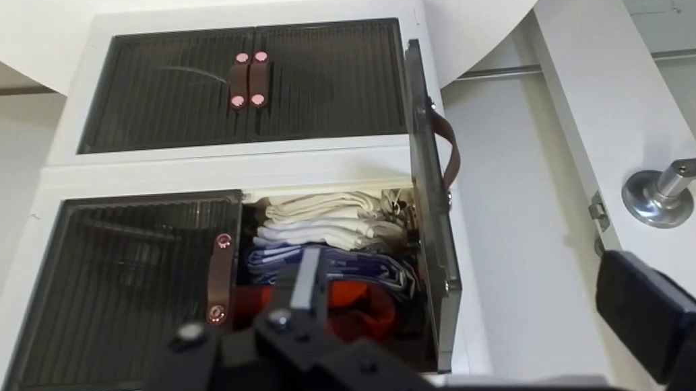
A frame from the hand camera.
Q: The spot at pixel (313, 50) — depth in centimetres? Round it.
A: About 66 cm
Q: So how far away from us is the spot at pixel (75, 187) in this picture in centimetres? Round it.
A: About 54 cm
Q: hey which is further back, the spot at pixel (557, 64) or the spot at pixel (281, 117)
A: The spot at pixel (557, 64)
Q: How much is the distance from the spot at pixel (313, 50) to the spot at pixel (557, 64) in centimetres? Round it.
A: About 44 cm
